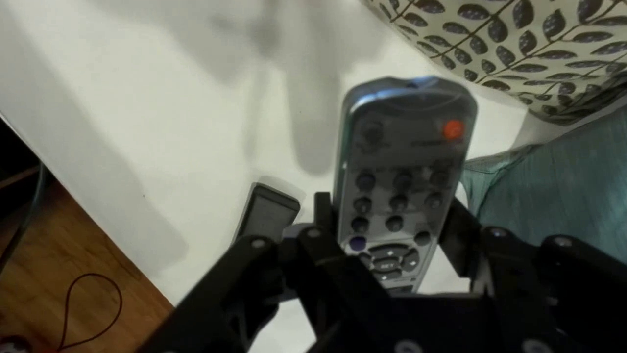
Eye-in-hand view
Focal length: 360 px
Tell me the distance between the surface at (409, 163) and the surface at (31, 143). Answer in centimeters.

about 43.2 cm

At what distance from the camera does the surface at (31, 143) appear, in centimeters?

about 39.1 cm

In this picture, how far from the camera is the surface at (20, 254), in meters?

about 1.153 m

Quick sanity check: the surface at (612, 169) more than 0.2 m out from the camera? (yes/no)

yes

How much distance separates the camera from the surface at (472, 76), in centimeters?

about 29.7 cm

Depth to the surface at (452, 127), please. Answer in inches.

about 4.8 in

